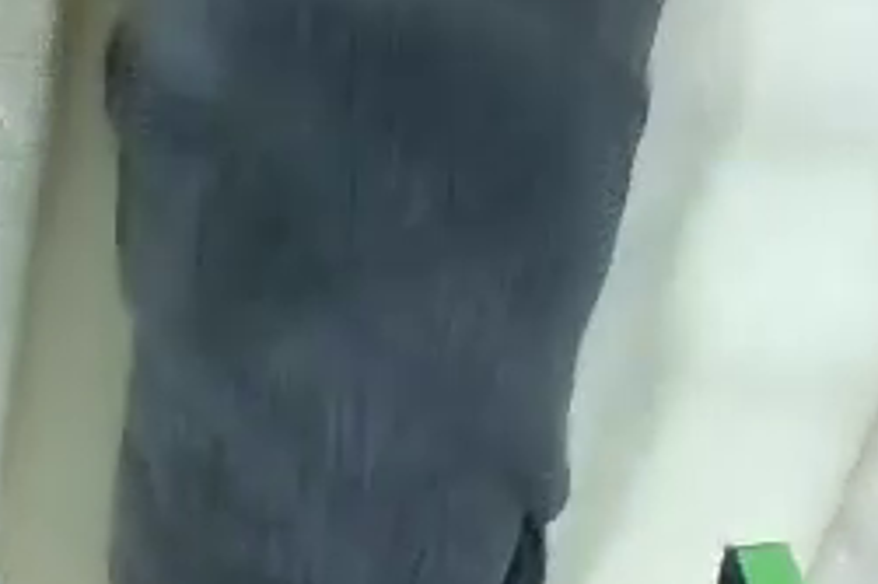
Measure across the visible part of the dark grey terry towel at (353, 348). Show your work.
Actual span ≈ 6.4 cm
Edge pixels: (130, 302), (568, 393)
Apparent span = √((568 − 130)² + (393 − 302)²) = 447 px
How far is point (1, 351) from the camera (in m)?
0.233
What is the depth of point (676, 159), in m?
0.236
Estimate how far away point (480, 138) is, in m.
0.158
